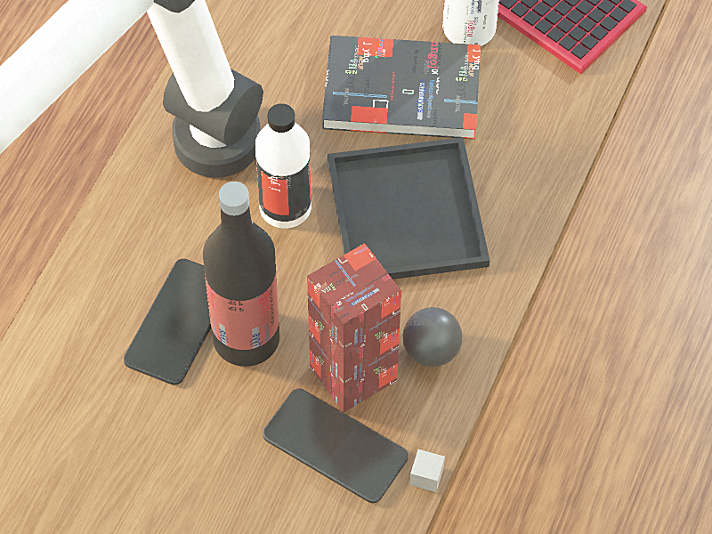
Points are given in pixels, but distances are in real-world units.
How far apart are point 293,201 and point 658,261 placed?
3.140ft

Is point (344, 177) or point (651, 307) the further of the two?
point (651, 307)

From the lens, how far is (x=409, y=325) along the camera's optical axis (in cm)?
220.2

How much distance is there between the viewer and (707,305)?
303.1cm

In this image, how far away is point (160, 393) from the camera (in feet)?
7.277

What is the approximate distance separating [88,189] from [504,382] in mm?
724

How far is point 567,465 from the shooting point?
2896 millimetres

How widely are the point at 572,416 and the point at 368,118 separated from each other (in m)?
0.746

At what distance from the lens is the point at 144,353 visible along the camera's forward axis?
7.329ft

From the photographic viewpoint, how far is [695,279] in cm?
305.5

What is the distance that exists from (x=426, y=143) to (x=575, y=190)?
0.605 ft

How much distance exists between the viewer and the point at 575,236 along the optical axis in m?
3.092

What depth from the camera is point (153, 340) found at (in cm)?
224.3

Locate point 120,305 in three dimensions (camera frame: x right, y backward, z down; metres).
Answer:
(-0.269, -2.274, 0.044)

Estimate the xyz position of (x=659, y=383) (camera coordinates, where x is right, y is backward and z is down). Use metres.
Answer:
(0.452, -2.964, 0.173)

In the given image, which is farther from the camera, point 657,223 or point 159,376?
point 657,223

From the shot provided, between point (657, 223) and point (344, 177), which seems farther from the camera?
point (657, 223)

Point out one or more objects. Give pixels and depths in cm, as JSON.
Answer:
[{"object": "block", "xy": [427, 470], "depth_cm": 214.0}, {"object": "phone", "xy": [173, 326], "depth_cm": 225.2}]
